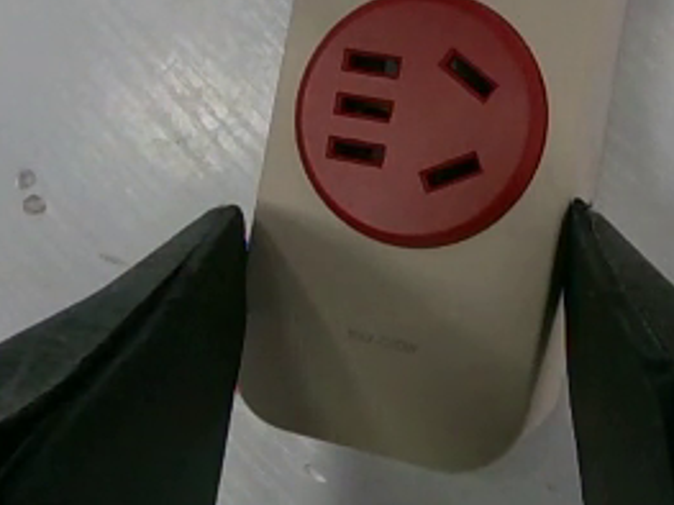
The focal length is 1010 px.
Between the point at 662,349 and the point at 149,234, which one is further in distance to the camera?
the point at 149,234

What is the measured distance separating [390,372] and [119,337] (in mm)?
53

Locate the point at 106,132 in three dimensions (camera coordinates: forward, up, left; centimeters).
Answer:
(19.1, 2.3, 4.3)

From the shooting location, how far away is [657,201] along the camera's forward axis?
0.527 feet

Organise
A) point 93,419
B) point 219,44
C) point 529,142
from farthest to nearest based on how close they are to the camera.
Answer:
point 219,44 > point 529,142 > point 93,419

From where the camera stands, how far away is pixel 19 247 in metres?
0.20

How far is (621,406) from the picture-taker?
0.09m

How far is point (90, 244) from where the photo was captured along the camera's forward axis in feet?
0.63

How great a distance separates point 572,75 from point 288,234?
47mm

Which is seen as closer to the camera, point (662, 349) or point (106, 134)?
point (662, 349)

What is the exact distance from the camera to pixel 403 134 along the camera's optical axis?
5.49 inches

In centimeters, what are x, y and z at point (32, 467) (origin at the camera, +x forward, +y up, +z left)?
(7.5, -1.5, 2.1)

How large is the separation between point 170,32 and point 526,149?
0.08m

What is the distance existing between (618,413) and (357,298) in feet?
0.20

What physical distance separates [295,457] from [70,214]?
0.201ft

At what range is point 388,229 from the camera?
0.461 ft

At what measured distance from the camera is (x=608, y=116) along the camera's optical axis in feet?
0.50

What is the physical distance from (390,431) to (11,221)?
0.09 meters

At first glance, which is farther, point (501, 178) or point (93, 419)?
point (501, 178)

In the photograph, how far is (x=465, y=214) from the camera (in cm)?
13.7

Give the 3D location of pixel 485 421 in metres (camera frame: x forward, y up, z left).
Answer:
(0.142, -0.023, -0.021)

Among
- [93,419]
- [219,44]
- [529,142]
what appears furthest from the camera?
[219,44]

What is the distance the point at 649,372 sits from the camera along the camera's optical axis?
0.289 ft
